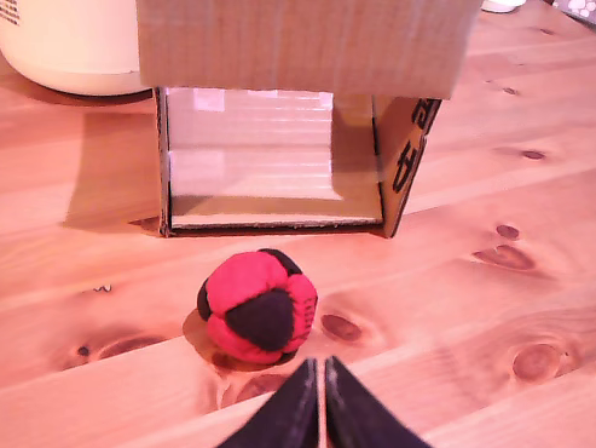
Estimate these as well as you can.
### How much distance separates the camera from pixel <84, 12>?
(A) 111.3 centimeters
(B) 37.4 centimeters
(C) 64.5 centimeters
B

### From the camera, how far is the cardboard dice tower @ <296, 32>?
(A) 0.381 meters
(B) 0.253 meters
B

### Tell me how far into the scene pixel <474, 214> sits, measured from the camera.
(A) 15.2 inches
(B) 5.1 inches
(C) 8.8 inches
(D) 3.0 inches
A

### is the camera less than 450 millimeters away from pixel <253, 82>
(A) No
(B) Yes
B

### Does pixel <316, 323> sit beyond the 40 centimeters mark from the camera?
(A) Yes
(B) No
B

